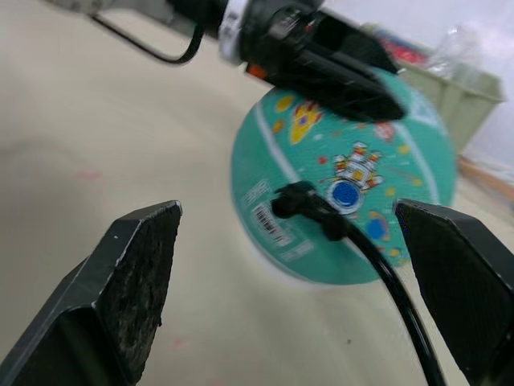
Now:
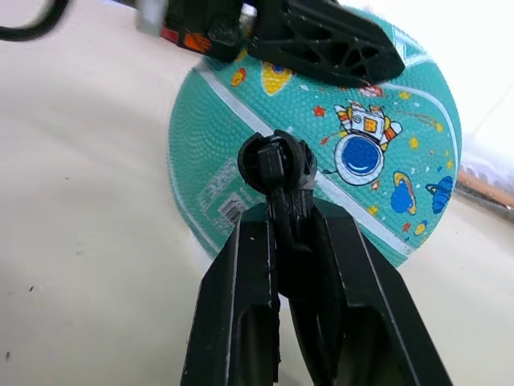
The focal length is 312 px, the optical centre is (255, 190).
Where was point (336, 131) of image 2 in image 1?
[332, 176]
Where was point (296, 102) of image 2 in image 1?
[309, 151]
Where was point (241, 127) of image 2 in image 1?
[272, 161]
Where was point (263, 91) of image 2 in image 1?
[289, 138]
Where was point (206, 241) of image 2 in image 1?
[243, 233]
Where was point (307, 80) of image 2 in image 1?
[322, 133]
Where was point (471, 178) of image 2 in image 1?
out of view
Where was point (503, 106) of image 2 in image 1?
out of view
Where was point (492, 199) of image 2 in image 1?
out of view
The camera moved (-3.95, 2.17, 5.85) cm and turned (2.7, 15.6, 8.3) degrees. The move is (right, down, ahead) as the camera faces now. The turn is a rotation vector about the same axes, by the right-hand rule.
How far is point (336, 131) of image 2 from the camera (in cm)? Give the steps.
Same point in image 1: (332, 176)
Lens distortion: small
Corrected for the turn = (332, 176) rotated by (-2.7, -15.6, -8.3) degrees = (244, 186)
Parallax in x = 244 - 336 = -92 px
Pixels from centre = 244 - 255 = -11 px
Depth = (focal length * move right - pixels from centre * move ahead) / parallax = (312 * (-3.95) - (-11) * 5.85) / (-92) = (-1232.4 - (-64.35)) / (-92) = -1168.05 / (-92) = 12.7 cm
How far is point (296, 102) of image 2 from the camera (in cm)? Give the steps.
Same point in image 1: (309, 151)
Lens distortion: small
Corrected for the turn = (309, 151) rotated by (-2.7, -15.6, -8.3) degrees = (219, 165)
Parallax in x = 219 - 296 = -77 px
Pixels from centre = 219 - 255 = -36 px
Depth = (focal length * move right - pixels from centre * move ahead) / parallax = (312 * (-3.95) - (-36) * 5.85) / (-77) = (-1232.4 - (-210.6)) / (-77) = -1021.8 / (-77) = 13.3 cm
